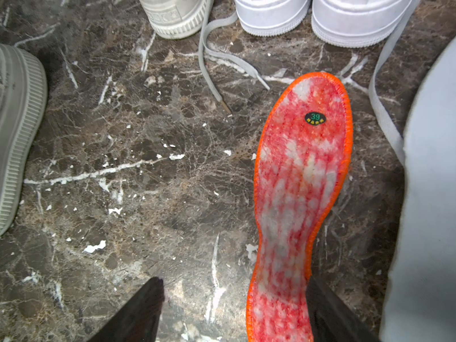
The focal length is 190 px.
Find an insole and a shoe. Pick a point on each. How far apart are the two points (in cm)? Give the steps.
Insole: at (305, 145), depth: about 16.2 cm
Shoe: at (176, 17), depth: about 20.7 cm
Gap across the image: about 18.3 cm
Depth gap = 20.7 - 16.2 = 4.5 cm
Distance = sqrt(gap across the image^2 + depth gap^2) = sqrt(18.3^2 + 4.5^2) = 18.8 cm
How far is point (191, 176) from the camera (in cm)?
20.1
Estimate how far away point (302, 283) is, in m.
0.14
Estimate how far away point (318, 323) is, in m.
0.08
